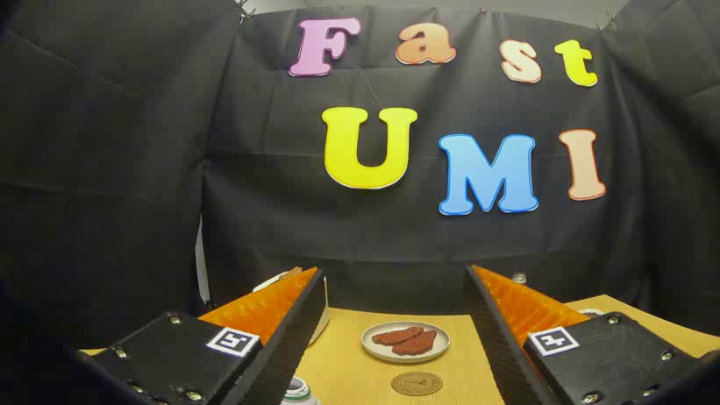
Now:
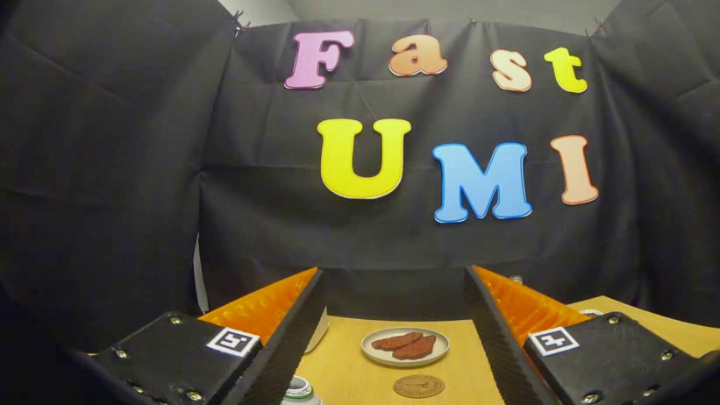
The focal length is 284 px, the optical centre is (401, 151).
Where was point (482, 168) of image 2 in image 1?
[489, 160]
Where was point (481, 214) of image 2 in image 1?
[486, 207]
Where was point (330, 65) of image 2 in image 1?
[336, 52]
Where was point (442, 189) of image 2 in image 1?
[448, 181]
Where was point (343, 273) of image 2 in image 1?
[345, 264]
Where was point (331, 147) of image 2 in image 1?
[336, 136]
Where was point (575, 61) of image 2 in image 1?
[586, 54]
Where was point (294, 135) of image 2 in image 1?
[298, 123]
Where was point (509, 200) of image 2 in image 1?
[516, 193]
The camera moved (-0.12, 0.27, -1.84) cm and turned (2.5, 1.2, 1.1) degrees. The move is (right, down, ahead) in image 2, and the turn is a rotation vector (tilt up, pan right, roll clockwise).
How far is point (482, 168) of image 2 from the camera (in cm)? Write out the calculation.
Same point in image 1: (489, 160)
Lens distortion: small
Without the rotation = (489, 160) rotated by (-2.5, -1.2, -1.1) degrees = (483, 171)
Shift in y = 171 − 168 = 3 px, too small to triangulate
Depth by eye ≈ 89.9 cm
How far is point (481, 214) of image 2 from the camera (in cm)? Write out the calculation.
Same point in image 1: (486, 207)
Lens distortion: too large to triangulate
Depth by eye ≈ 85.2 cm
